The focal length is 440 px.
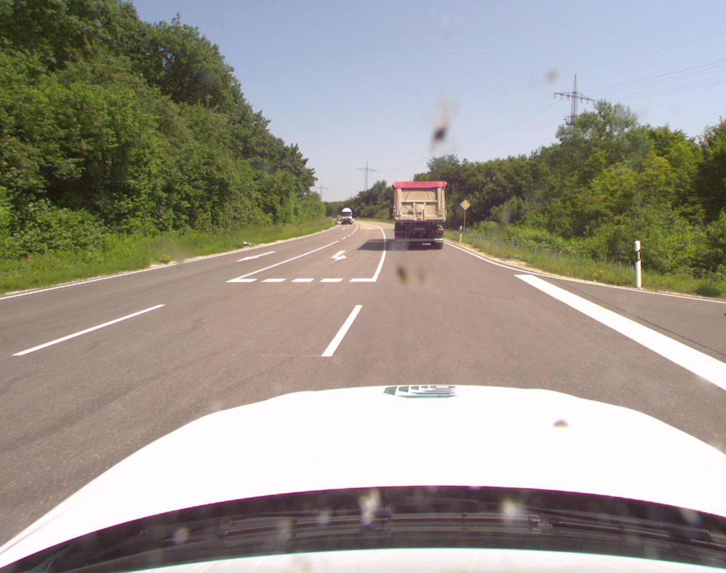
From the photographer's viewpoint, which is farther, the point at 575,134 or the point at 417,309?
the point at 575,134

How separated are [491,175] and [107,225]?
1622 inches

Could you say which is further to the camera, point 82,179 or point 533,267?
point 82,179

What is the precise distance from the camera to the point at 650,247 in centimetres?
1392

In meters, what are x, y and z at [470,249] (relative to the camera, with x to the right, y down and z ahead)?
(5.58, -1.87, 22.15)

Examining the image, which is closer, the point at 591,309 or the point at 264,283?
the point at 591,309

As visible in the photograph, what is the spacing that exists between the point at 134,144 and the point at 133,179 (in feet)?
9.15

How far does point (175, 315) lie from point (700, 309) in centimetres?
911

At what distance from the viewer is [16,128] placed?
1776cm

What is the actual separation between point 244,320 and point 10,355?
2732mm

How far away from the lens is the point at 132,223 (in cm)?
2250

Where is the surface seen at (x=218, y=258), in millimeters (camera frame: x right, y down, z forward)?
(-6002, -1285, 19506)

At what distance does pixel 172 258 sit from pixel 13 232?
5300 mm

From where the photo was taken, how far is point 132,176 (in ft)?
74.3

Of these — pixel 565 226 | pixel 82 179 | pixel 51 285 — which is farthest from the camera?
pixel 565 226

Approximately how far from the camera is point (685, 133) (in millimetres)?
36050

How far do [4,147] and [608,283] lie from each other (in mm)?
19568

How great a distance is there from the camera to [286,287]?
34.7 feet

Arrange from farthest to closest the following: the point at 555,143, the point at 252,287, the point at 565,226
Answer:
1. the point at 555,143
2. the point at 565,226
3. the point at 252,287

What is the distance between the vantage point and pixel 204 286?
11212mm

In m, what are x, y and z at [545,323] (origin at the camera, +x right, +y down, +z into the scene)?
(2.70, 0.54, 6.38)

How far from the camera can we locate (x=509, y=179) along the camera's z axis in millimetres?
44553

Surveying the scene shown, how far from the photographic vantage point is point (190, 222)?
93.9 ft
